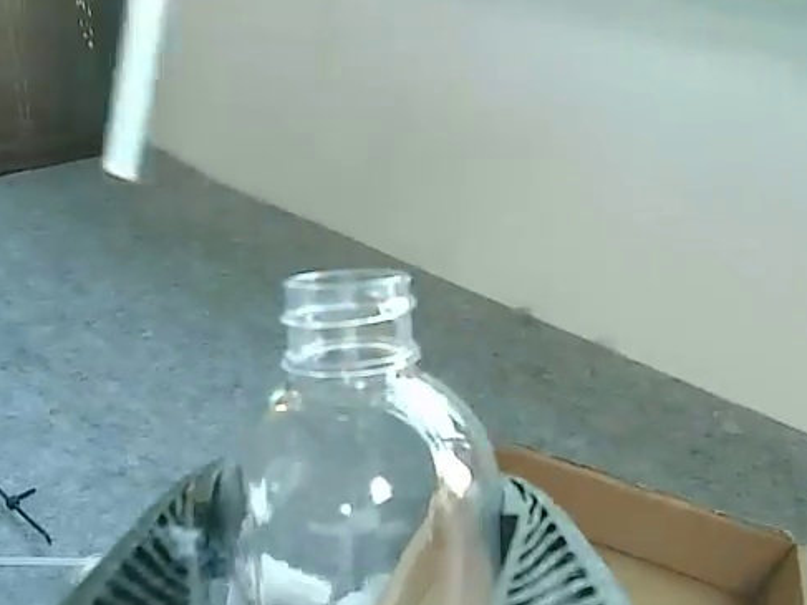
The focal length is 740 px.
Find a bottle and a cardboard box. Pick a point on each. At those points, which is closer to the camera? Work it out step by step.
Bottle: pixel (365, 569), depth: about 10.5 cm
Cardboard box: pixel (723, 589), depth: about 34.6 cm
Compare the depths: 10.5 < 34.6
Answer: bottle
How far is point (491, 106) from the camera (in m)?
0.524
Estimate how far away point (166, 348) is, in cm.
47.0
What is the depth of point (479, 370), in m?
0.486
